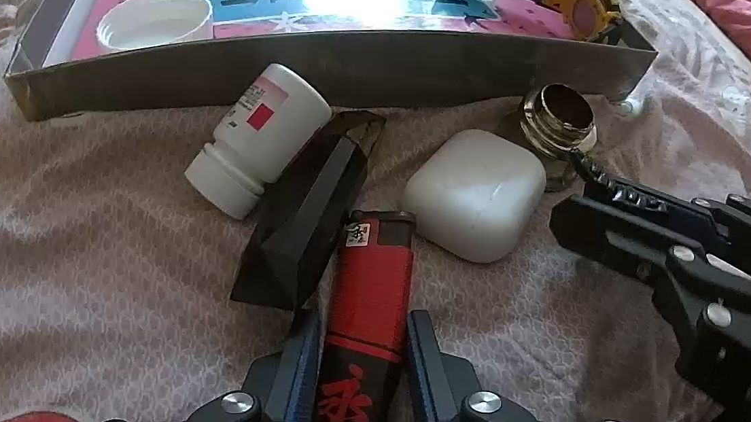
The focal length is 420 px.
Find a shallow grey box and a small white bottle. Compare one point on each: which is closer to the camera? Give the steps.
Shallow grey box: pixel (359, 68), depth ≈ 14.6 cm
Small white bottle: pixel (279, 111), depth ≈ 12.3 cm
Comparison: 12.3 < 14.6
Closer to the camera: small white bottle
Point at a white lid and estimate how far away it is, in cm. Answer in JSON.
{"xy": [208, 173], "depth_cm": 12.2}
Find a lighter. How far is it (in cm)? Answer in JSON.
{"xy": [370, 299], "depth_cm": 11.8}
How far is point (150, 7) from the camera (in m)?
0.15
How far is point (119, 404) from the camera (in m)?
0.09
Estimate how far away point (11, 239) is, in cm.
10.0
